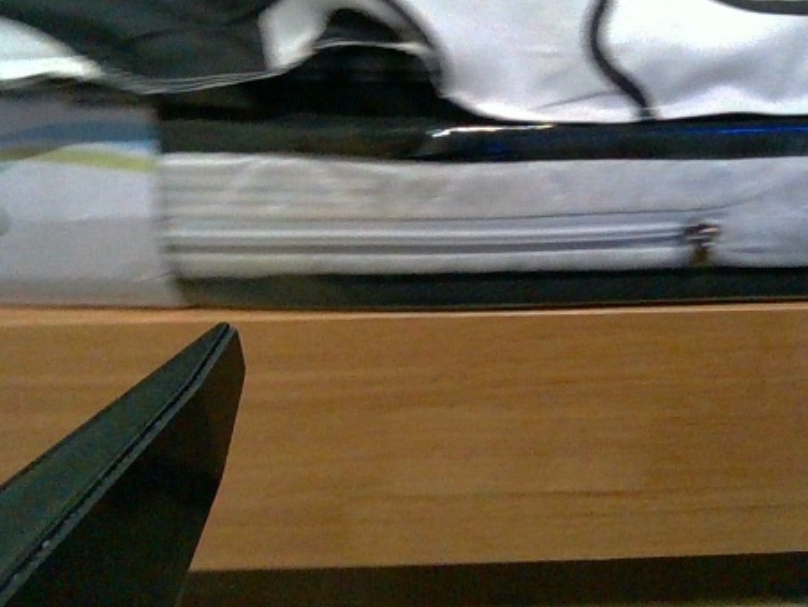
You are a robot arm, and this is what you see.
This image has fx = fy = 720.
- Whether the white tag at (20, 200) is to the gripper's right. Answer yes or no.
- No.
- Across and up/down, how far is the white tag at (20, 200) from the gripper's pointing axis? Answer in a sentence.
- Aligning the claw with the white tag at (20, 200) in the gripper's frame takes 17 cm to the left and 6 cm down.
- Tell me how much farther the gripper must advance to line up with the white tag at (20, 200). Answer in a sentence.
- In the gripper's forward direction, the gap from the tips to the white tag at (20, 200) measures 15 cm.
